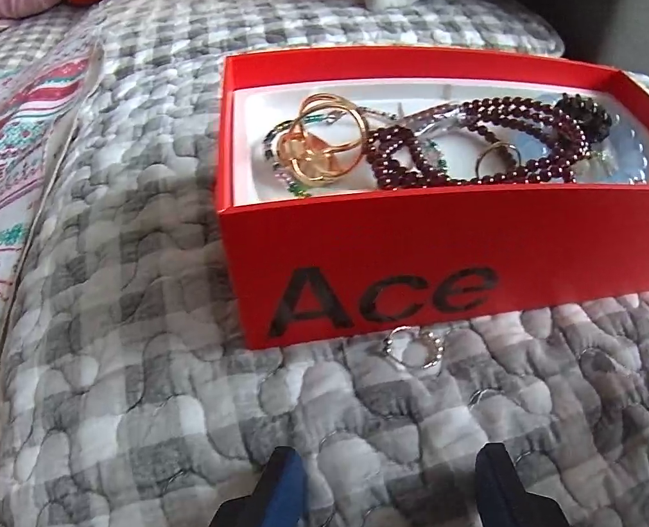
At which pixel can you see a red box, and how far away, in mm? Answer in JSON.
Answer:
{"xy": [458, 256], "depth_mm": 130}

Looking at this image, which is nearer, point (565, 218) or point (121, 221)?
point (565, 218)

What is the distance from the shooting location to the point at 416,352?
147 mm

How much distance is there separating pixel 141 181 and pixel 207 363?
0.350ft

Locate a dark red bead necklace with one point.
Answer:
(490,137)

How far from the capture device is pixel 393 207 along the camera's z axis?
112 mm

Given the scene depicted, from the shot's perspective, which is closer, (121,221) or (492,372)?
(492,372)

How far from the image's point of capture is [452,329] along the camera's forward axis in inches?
6.03

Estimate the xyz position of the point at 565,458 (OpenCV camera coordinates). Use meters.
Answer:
(0.071, 0.057, 0.119)

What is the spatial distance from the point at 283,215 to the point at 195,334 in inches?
2.47

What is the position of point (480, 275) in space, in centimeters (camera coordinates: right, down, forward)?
(4.7, 0.3, 13.8)

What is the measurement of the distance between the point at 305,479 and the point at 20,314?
5.57 inches

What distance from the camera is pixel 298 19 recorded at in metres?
0.381

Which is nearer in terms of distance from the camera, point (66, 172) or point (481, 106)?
point (481, 106)

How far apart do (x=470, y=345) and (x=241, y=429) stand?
0.078 metres

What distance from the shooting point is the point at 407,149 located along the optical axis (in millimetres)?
153

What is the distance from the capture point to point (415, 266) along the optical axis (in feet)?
0.427

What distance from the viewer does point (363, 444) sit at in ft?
0.410

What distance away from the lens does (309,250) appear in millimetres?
119
